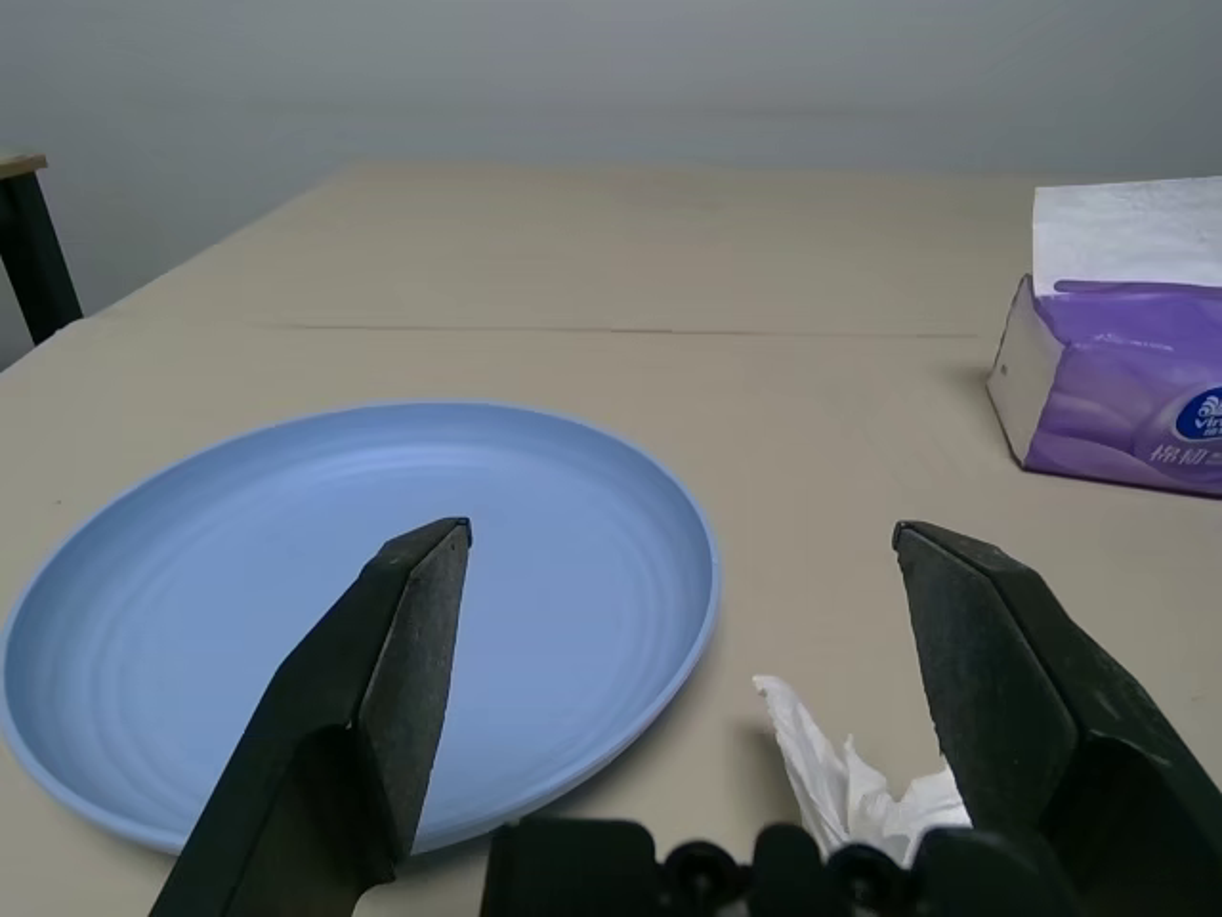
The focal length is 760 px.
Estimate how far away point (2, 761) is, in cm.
18.5
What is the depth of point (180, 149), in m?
1.221
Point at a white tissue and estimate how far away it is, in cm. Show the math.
Location: (1135, 230)
Edges: (1125, 184), (1130, 281)
Span in the image = √((1130 - 1125)² + (281 - 184)²) = 97 px
Real span ≈ 4.1 cm
Distance from the camera = focal length × real span / span in the image = 760 × 4.1 / 97 = 32.1 cm
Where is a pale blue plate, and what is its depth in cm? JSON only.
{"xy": [146, 640], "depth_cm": 21.5}
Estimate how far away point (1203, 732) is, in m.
0.201
